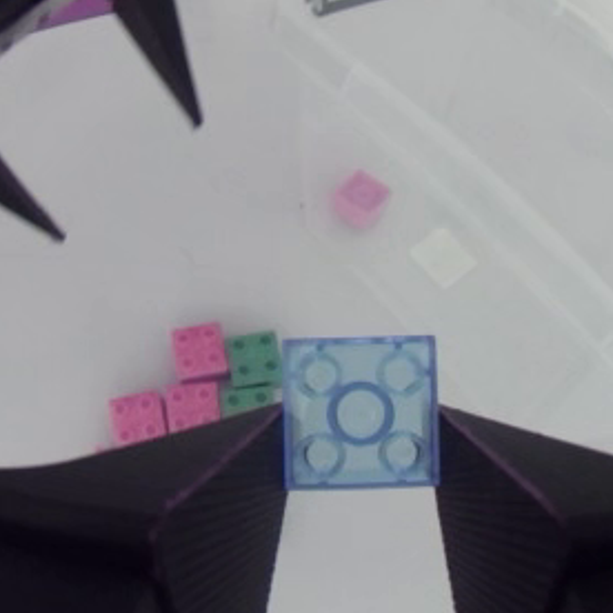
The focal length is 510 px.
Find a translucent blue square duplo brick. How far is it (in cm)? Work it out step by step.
Position in the image: (360, 414)
Endpoints: (359, 339), (362, 488)
Apparent span = √((362 - 359)² + (488 - 339)²) = 149 px
Real span ≈ 2.9 cm
Distance from the camera = focal length × real span / apparent span = 510 × 2.9 / 149 = 9.9 cm
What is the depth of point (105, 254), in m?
0.322
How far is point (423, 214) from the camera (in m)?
0.245
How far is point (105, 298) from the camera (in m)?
0.307
